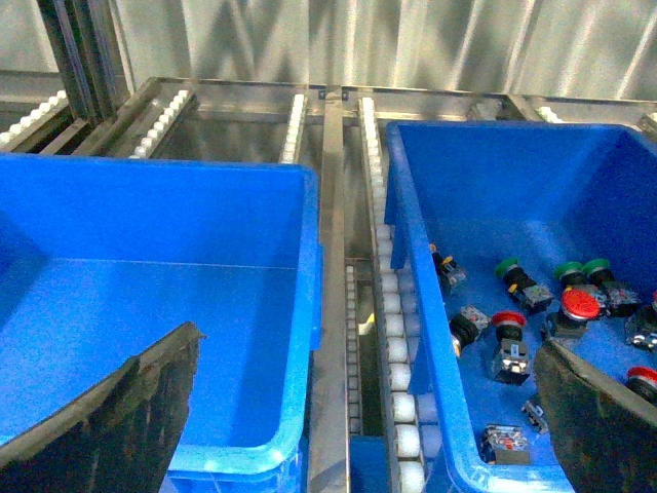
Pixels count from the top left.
In the gripper's forward direction, the gap from the tips to the button crate near (x=431, y=340) measures 17.2 centimeters.
The side-to-side move that centers the gripper on the button crate near (x=431, y=340) is 7.5 centimeters to the right.
